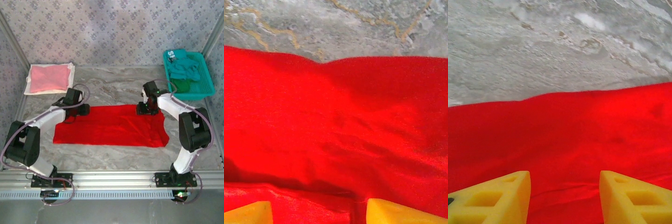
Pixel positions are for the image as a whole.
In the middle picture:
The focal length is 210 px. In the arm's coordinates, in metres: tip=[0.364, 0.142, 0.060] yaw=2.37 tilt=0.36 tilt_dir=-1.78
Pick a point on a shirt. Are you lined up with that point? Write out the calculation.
Shirt: pixel (316, 135)
Where the gripper would land: (331, 178)
Offset right in the image ≈ -0.008 m
Offset up in the image ≈ 0.027 m
Image right, in the arm's axes = (cos(yaw), sin(yaw)) = (cos(2.37), sin(2.37)) = (-0.717, 0.697)
Image up, in the arm's axes = (-sin(yaw), cos(yaw)) = (-0.697, -0.717)
Move = offset right × image right + offset up × image up = -0.008 × (-0.717, 0.697) + 0.027 × (-0.697, -0.717) = (-0.013, -0.025) m
Target = tip + move = (0.364, 0.142) + (-0.013, -0.025) = (0.351, 0.117) m
Length of the move = √((-0.013)² + (-0.025)²) = 0.028 m
Lined up (within 0.02 m)? 0.028 ≥ 0.02, so no
